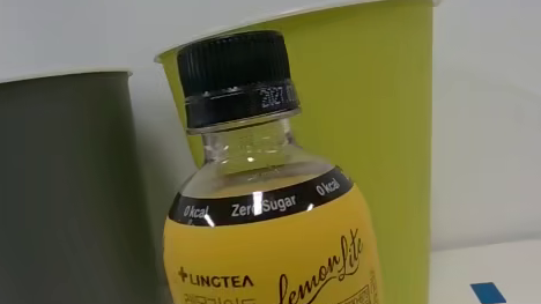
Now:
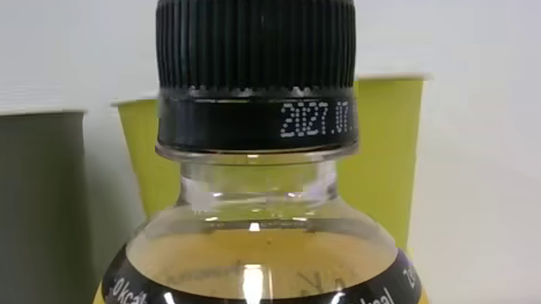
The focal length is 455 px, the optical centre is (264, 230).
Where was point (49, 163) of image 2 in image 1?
[104, 118]
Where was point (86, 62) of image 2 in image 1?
[123, 34]
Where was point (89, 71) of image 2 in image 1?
[126, 41]
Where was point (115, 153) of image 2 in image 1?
[155, 115]
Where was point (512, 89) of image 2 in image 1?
[525, 11]
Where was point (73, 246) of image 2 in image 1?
[130, 194]
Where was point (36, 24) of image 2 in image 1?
[76, 4]
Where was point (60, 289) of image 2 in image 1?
[123, 231]
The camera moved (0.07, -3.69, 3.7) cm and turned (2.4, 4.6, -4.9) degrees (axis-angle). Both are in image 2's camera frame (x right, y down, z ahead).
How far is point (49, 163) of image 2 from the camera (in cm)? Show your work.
Match in image 1: (104, 118)
Lens distortion: small
With the camera's turn undone = (104, 118) rotated by (-2.4, -4.6, 4.9) degrees = (73, 120)
Disparity in y = 120 - 163 = -43 px
Pixels from centre = 120 - 230 = -110 px
Depth = (focal length * move down - pixels from centre * move ahead) / disparity = (455 * (-3.69) - (-110) * 3.7) / (-43) = (-1678.95 - (-407)) / (-43) = -1271.95 / (-43) = 29.6 cm
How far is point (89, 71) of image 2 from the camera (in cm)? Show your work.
Match in image 1: (126, 41)
Lens distortion: small
With the camera's turn undone = (126, 41) rotated by (-2.4, -4.6, 4.9) degrees = (104, 46)
Disparity in y = 46 - 71 = -25 px
Pixels from centre = 46 - 230 = -184 px
Depth = (focal length * move down - pixels from centre * move ahead) / disparity = (455 * (-3.69) - (-184) * 3.7) / (-25) = (-1678.95 - (-680.8)) / (-25) = -998.15 / (-25) = 39.9 cm
